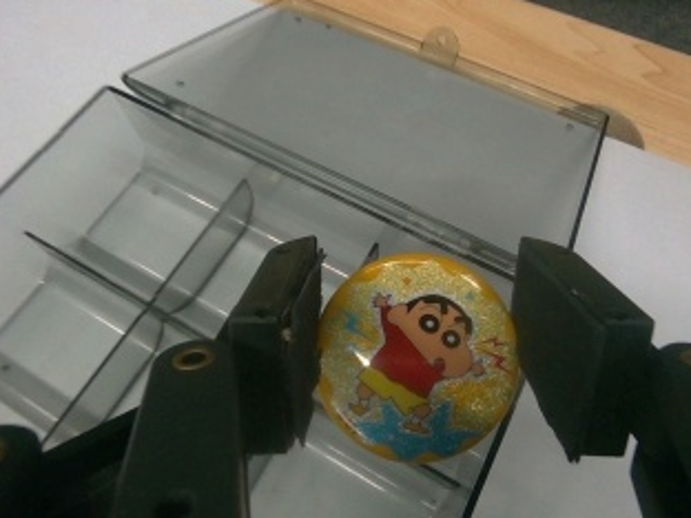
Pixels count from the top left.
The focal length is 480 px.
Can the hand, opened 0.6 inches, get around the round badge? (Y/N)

N

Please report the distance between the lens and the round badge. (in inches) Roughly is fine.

Roughly 3 inches.

